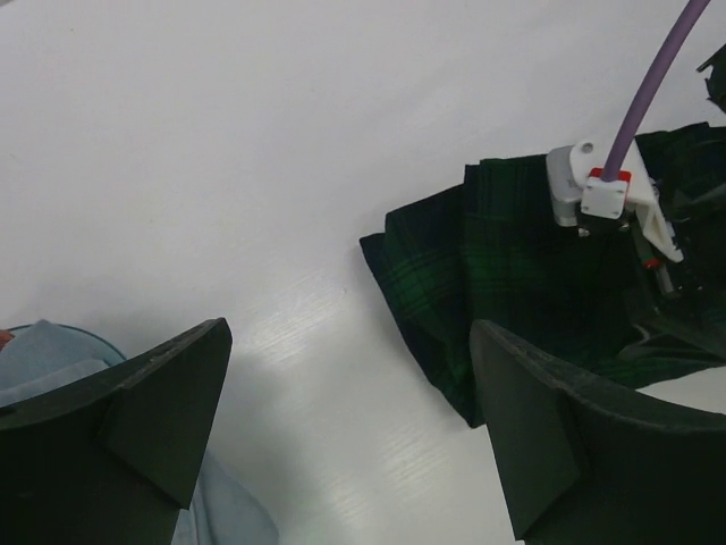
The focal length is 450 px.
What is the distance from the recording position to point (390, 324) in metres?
0.37

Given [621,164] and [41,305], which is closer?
[621,164]

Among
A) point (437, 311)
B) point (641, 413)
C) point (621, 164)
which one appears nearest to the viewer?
point (641, 413)

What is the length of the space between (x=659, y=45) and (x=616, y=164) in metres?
0.28

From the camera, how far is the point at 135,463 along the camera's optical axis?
0.09 metres

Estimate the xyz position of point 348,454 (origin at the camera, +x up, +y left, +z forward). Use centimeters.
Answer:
(-14.4, 1.4, 36.3)

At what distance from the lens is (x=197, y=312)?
370 millimetres

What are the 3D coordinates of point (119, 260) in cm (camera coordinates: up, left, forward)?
(1.5, 20.8, 37.1)

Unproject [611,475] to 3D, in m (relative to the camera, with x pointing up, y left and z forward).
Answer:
(-0.029, -0.036, 0.064)

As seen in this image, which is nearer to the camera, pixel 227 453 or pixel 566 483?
pixel 566 483

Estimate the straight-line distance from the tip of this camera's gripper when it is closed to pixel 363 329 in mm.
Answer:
225

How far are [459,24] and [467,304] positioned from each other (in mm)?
255

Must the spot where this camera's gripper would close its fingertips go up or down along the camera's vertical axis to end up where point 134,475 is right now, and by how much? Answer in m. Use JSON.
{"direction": "down", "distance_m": 0.023}

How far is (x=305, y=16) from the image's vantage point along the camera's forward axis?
0.40 meters

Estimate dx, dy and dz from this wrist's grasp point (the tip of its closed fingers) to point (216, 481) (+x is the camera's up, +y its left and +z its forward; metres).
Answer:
(-0.112, 0.089, 0.128)

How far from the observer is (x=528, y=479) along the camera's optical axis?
0.10 metres

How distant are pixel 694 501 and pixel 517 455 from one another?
0.176 feet

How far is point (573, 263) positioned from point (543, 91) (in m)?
0.16

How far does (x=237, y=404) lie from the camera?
36.4cm

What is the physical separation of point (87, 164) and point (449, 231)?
1.027ft

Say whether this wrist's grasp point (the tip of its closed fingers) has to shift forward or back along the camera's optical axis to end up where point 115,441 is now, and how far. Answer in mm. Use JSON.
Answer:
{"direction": "back", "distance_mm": 67}

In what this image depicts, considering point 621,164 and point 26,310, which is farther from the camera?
point 26,310

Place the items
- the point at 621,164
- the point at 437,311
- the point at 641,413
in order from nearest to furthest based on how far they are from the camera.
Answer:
the point at 641,413, the point at 621,164, the point at 437,311

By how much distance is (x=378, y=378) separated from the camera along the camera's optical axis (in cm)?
37.0

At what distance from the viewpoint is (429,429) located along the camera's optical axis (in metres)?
0.37

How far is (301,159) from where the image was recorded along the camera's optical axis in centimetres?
38.4
